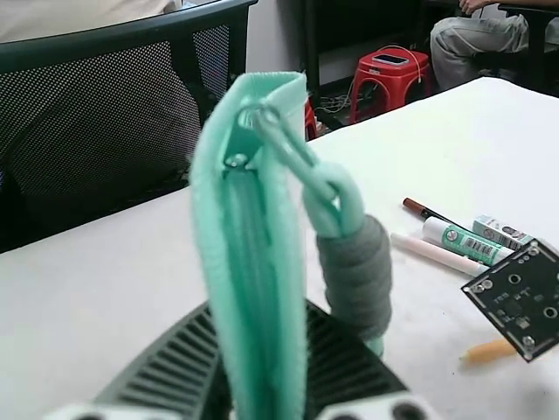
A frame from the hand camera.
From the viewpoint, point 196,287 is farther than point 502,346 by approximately 4.7 centimeters.
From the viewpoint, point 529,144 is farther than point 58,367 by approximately 12.9 centimeters.
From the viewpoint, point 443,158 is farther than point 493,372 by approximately 13.8 centimeters.
